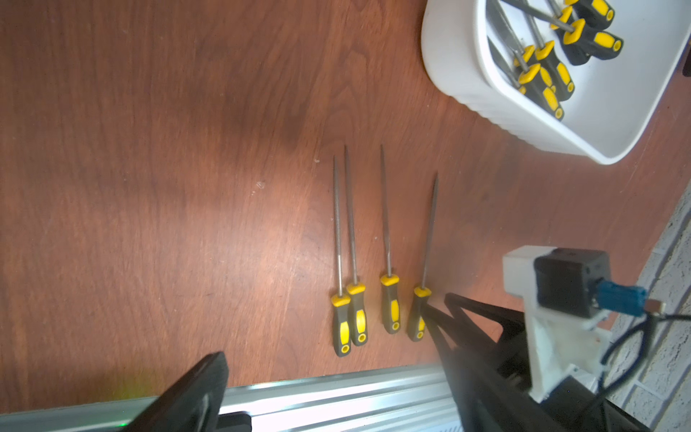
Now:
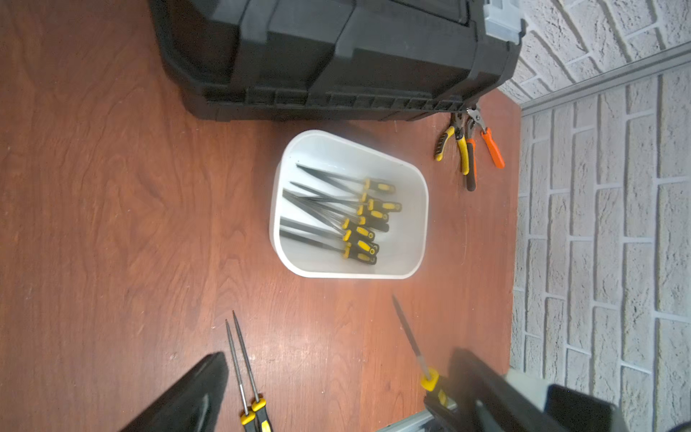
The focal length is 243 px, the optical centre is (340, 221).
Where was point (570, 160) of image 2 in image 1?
out of view
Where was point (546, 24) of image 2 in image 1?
out of view
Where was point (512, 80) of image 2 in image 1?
out of view
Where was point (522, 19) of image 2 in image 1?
out of view
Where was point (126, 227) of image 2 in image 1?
out of view
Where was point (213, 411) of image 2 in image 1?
on the gripper
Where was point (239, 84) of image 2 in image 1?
out of view
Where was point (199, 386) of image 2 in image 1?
on the gripper
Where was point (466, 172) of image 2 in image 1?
out of view
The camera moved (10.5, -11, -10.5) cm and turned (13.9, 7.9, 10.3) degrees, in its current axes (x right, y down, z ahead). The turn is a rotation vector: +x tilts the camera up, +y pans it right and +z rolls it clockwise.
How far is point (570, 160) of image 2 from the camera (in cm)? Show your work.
Match in image 1: out of view, so can't triangulate
Depth ≈ 65.7 cm
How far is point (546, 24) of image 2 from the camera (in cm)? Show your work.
Match in image 1: out of view, so can't triangulate
Depth ≈ 49.6 cm
